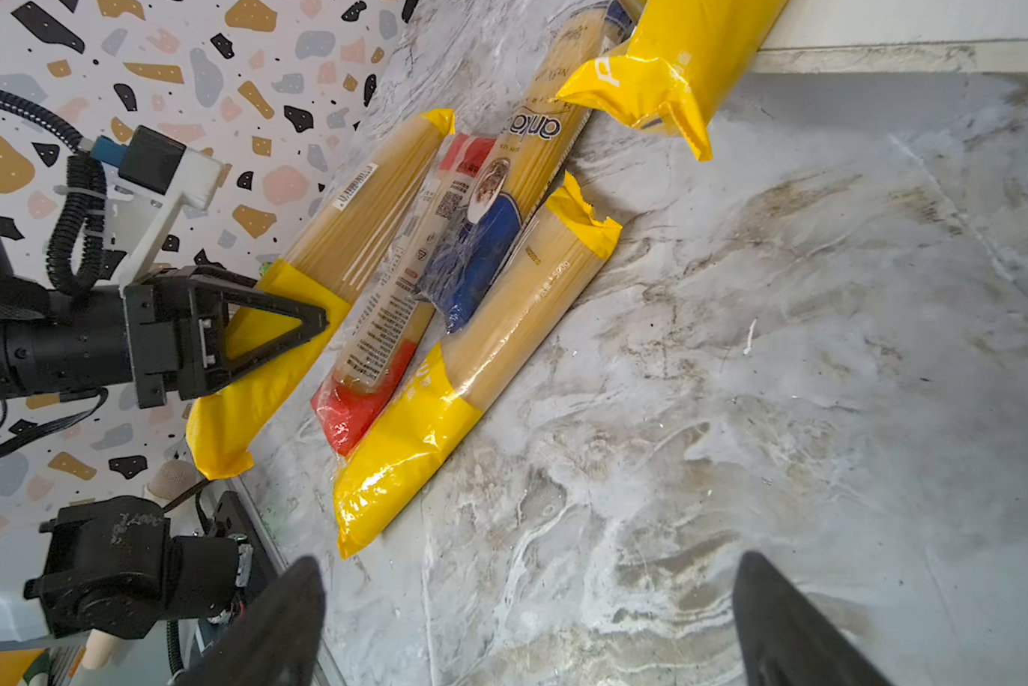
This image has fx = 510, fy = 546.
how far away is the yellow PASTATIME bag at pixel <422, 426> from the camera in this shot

36.0cm

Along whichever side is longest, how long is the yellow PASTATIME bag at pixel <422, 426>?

28.5cm

